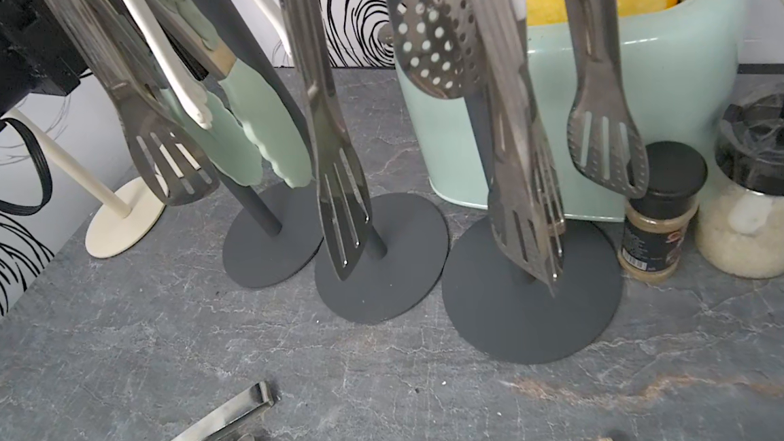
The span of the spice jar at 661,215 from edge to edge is 3.9 centimetres.
